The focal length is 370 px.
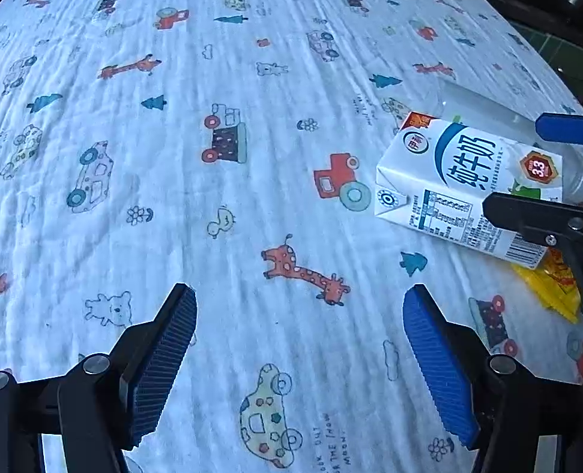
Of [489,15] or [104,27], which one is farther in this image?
[489,15]

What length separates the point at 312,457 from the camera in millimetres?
154

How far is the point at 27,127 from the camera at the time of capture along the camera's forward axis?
0.215 metres

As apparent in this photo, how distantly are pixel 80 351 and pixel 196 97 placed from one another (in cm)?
19.0

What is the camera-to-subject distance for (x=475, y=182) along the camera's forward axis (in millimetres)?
182

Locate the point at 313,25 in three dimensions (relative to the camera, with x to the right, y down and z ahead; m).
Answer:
(0.021, -0.210, 0.327)

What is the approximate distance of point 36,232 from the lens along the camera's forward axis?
0.599 feet

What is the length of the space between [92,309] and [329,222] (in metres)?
0.142

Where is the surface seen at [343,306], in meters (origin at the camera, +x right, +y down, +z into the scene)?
(0.027, 0.038, 0.194)

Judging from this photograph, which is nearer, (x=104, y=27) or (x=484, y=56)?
(x=104, y=27)

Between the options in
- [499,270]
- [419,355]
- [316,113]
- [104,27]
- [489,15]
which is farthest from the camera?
[489,15]

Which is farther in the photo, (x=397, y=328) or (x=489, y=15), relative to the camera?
(x=489, y=15)

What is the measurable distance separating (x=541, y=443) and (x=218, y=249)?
231mm

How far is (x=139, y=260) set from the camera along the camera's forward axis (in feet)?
0.617

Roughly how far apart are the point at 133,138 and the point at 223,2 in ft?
0.693

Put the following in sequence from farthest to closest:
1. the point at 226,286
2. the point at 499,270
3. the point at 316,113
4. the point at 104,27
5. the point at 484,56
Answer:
the point at 484,56, the point at 104,27, the point at 316,113, the point at 499,270, the point at 226,286

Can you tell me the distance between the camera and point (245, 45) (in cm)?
29.3

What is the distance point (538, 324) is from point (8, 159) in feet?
1.252

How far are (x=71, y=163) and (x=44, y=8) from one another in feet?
0.891

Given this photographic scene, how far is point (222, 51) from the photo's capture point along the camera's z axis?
0.931 feet

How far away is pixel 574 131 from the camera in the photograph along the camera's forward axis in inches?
6.60

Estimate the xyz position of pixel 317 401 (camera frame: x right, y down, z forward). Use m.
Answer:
(0.012, 0.081, 0.168)

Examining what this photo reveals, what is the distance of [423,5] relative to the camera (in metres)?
0.415
